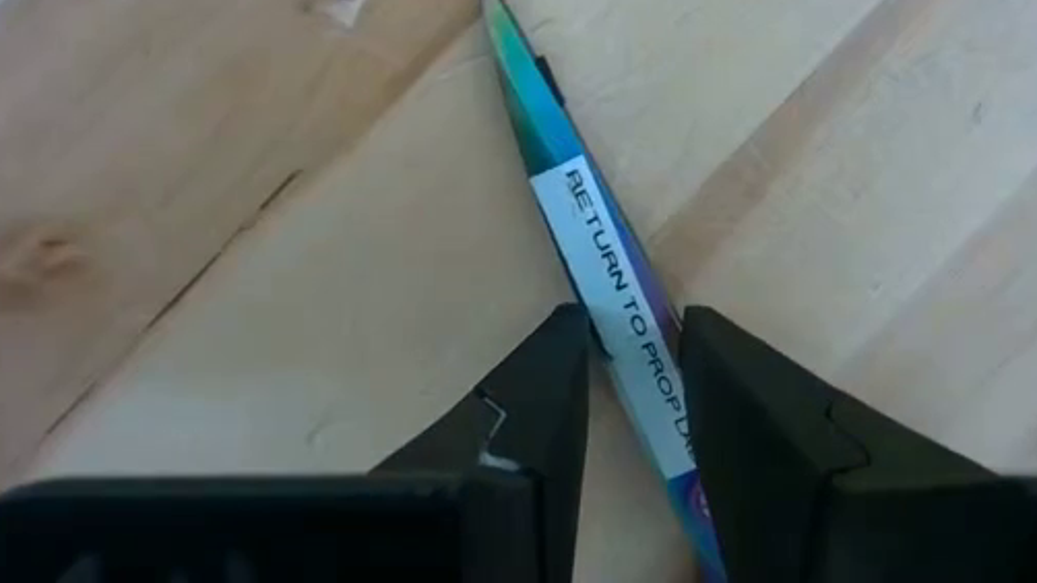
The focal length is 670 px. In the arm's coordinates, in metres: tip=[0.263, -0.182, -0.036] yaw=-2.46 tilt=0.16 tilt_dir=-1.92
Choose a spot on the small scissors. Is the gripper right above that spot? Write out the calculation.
Small scissors: at (564, 191)
Going straight down, the gripper lands at: (635, 333)
Error right in the picture ≈ -0.013 m
Error up in the picture ≈ 0.026 m
Picture right, in the arm's axes = (cos(yaw), sin(yaw)) = (cos(-2.46), sin(-2.46)) = (-0.777, -0.630)
Picture up, in the arm's axes = (-sin(yaw), cos(yaw)) = (0.630, -0.777)
Move = error right × picture right + error up × picture up = -0.013 × (-0.777, -0.630) + 0.026 × (0.630, -0.777) = (0.026, -0.012) m
Goal = tip + move = (0.263, -0.182) + (0.026, -0.012) = (0.289, -0.194) m
Length of the move = √(0.026² + (-0.012)²) = 0.029 m
Lined up (within 0.02 m)? 0.029 ≥ 0.02, so no
